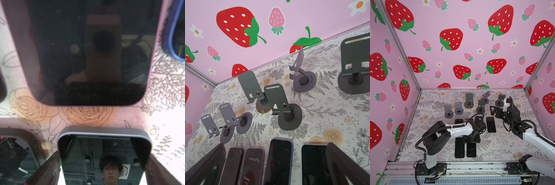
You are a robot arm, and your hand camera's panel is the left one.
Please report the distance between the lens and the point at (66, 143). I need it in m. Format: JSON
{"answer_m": 0.082}
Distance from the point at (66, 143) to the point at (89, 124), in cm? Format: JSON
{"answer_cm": 2.2}
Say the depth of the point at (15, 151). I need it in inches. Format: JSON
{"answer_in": 3.5}
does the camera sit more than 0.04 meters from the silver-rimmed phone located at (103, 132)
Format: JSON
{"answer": true}
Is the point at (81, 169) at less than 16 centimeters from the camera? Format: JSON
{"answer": true}
